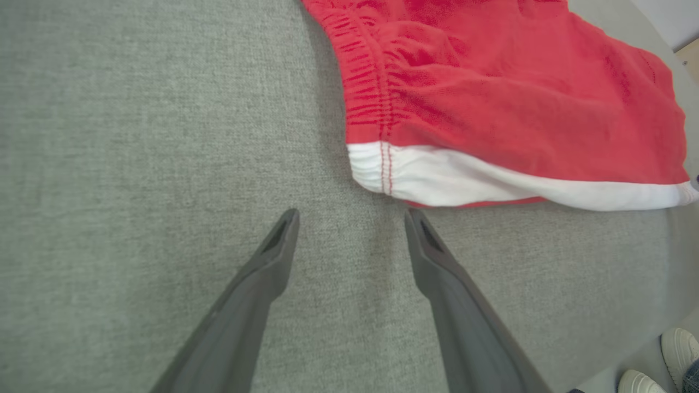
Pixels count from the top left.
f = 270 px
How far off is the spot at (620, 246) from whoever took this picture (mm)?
163 mm
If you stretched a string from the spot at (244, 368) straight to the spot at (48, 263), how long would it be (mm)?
72 mm
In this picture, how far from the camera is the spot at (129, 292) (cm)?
8.3 cm
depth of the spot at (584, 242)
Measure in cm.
15.2 cm
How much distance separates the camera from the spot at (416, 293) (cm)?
11.0 cm
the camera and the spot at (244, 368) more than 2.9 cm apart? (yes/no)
yes
